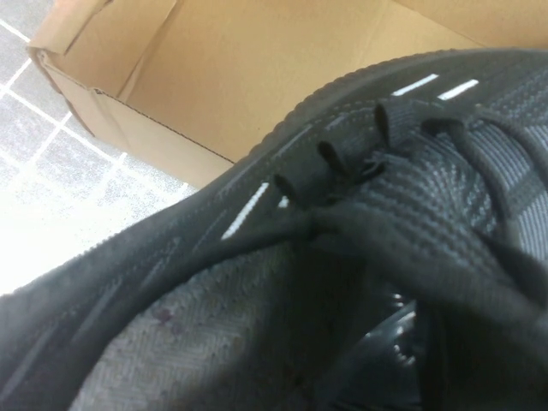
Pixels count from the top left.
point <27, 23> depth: 38.6 centimeters
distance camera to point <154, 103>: 38.1 centimeters
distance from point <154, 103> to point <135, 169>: 5.2 centimeters
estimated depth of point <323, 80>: 39.7 centimeters
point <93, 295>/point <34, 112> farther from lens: point <34, 112>
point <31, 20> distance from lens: 38.7 centimeters
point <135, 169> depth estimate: 37.5 centimeters
